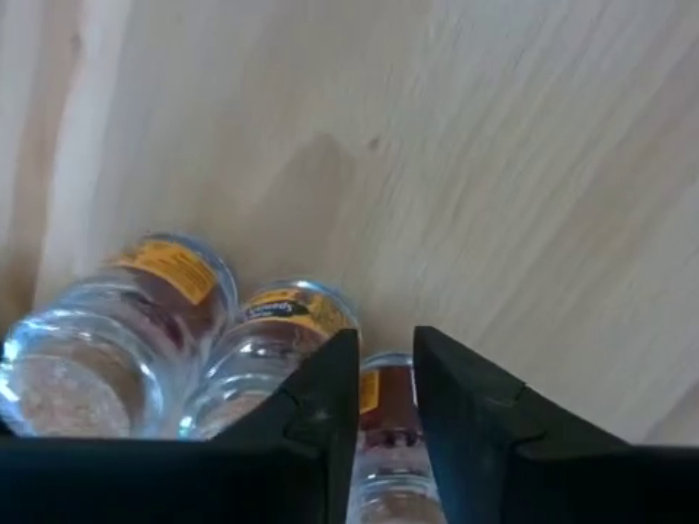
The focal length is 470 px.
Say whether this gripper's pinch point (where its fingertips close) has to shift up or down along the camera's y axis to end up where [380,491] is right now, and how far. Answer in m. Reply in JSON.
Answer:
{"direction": "down", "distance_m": 0.033}

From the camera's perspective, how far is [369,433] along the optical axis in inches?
4.50

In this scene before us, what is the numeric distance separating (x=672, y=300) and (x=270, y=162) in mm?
124

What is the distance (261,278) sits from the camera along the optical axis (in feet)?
0.484

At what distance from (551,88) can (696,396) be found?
166 millimetres

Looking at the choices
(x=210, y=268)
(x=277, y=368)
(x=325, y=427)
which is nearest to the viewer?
(x=325, y=427)

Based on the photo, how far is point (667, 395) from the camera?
15.2cm

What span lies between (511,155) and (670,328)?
0.074 m

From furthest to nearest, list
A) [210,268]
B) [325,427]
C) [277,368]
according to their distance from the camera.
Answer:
[210,268], [277,368], [325,427]

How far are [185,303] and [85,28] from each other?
0.115 metres

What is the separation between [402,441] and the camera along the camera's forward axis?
114 mm

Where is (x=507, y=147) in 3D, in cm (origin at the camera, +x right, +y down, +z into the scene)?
(4.2, -3.0, 12.7)

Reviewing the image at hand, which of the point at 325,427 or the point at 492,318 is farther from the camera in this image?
the point at 492,318

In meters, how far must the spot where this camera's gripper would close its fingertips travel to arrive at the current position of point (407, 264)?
0.039

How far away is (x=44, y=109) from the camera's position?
0.177 metres

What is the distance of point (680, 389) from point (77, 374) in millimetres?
172

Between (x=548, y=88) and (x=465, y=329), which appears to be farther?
(x=465, y=329)

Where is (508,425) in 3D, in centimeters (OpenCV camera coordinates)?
(2.1, 2.1, 6.2)

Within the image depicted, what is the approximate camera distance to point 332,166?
13.2cm

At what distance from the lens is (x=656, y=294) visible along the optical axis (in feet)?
0.458

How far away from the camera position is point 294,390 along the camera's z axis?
7.3 cm

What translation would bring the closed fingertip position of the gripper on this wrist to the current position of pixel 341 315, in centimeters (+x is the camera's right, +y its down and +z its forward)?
(-1.0, -0.4, 3.2)

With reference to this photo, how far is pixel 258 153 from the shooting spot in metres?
0.133

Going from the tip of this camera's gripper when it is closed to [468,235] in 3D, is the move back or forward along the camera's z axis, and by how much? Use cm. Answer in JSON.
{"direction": "forward", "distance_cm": 2.7}

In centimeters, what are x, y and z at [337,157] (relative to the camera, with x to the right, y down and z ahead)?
(-0.4, -2.9, 13.2)

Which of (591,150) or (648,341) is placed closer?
(591,150)

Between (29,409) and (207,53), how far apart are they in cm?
9.6
